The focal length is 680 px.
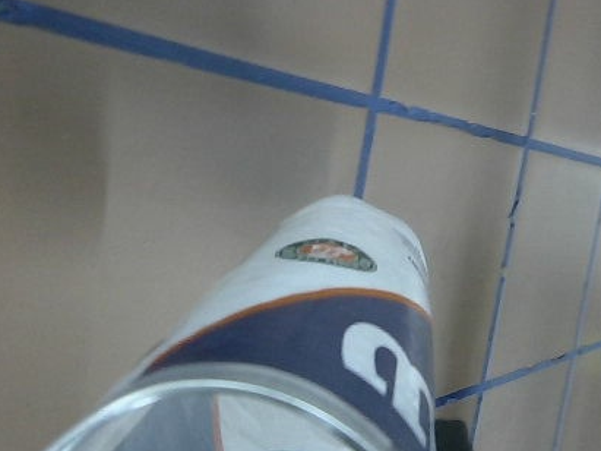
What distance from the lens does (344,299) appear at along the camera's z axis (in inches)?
6.53

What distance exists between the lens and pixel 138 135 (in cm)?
32.3

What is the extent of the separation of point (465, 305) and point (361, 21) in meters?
0.284

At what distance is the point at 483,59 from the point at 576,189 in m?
0.268

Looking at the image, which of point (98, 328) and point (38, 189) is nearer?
point (38, 189)

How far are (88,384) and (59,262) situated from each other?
2.51 inches

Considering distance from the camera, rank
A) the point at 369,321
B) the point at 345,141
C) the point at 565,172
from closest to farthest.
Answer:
1. the point at 369,321
2. the point at 345,141
3. the point at 565,172

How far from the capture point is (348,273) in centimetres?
18.3

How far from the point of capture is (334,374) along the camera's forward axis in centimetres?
13.5

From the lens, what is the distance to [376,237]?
22.4 cm

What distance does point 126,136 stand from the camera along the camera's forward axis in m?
0.319

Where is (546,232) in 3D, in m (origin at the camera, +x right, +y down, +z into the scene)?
(0.255, 0.007, 0.684)

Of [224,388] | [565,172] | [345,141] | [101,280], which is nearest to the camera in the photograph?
[224,388]

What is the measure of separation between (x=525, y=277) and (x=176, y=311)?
1.395ft

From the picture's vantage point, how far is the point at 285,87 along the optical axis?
1.256 ft

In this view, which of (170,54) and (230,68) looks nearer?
(170,54)

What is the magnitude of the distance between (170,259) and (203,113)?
0.249 feet

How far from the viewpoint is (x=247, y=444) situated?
0.637 ft

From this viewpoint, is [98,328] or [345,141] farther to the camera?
[345,141]

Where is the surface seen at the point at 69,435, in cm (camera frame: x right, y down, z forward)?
(-4.8, 4.4, 14.9)

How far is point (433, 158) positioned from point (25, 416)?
0.322m

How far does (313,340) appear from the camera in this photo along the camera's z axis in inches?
5.67

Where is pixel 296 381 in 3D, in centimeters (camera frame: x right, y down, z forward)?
(-0.1, 3.0, 13.1)
